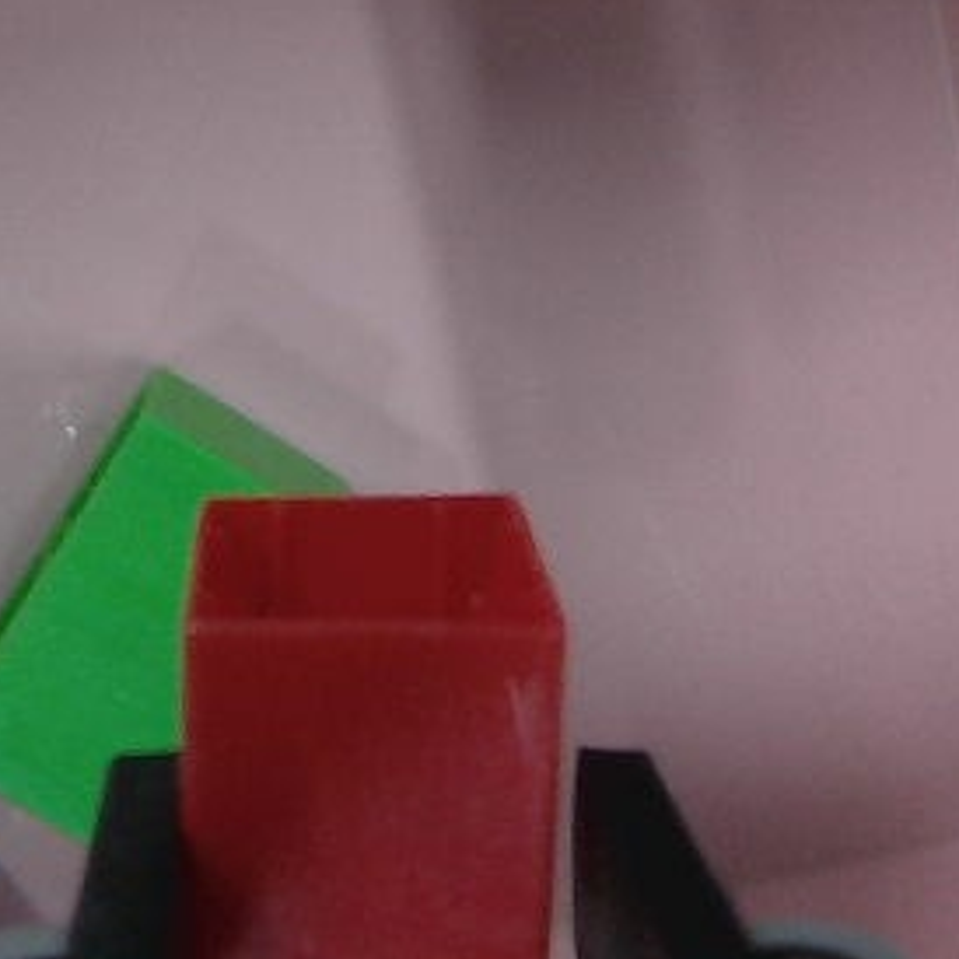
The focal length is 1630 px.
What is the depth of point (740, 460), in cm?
27.3
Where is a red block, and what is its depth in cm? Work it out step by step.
Pixel: (372, 684)
Opposite edges: (183, 799), (554, 799)
Apparent size = 554 - 183 = 371 px
True size ≈ 3.0 cm
Distance = focal length * true size / apparent size = 1630 * 3.0 / 371 = 13.2 cm
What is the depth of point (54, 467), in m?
0.275
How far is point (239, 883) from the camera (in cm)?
13.4
